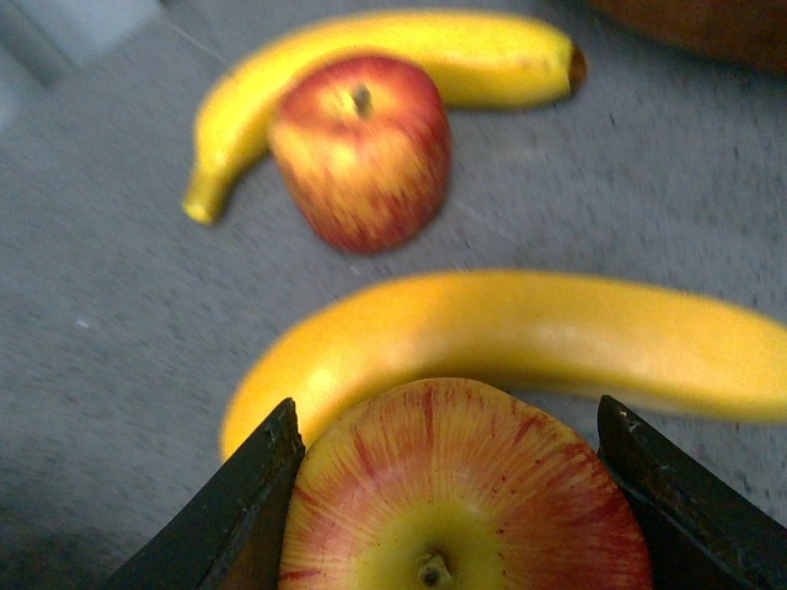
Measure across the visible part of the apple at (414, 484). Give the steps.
Physical span ≈ 5.2 cm
Edge pixels: (295, 484), (615, 484)
Span in pixels = 615 - 295 = 320 px
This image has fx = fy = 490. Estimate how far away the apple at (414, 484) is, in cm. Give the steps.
Depth = focal length · physical span / span in pixels = 490 · 5.2 / 320 = 8.0 cm
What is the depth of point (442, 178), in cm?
18.8
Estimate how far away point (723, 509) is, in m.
0.07
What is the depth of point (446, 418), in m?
0.08
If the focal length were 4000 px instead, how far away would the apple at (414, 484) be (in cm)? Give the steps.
Depth = focal length · physical span / span in pixels = 4000 · 5.2 / 320 = 65.0 cm
